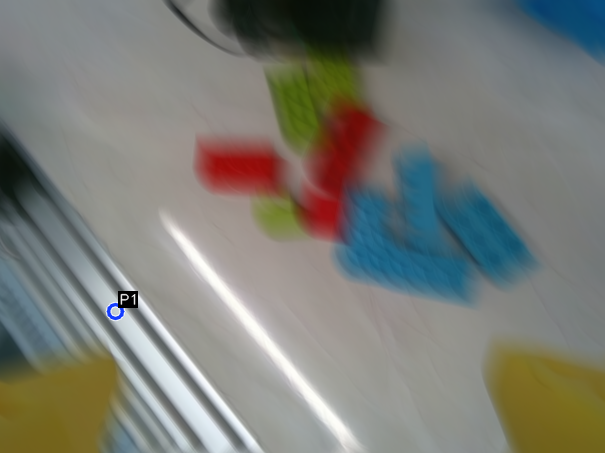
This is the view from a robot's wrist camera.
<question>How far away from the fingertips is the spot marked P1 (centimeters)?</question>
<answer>29.9</answer>
